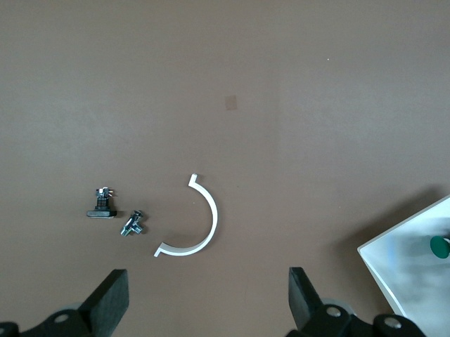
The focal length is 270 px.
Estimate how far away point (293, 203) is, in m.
0.572
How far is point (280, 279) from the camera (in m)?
0.585
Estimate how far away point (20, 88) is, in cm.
58.1
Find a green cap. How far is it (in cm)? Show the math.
Location: (439, 246)
Endpoints: (439, 236), (439, 258)
Apparent size = 258 - 236 = 22 px
Physical size: about 3.9 cm
Depth = focal length * physical size / apparent size = 270 * 3.9 / 22 = 47.9 cm
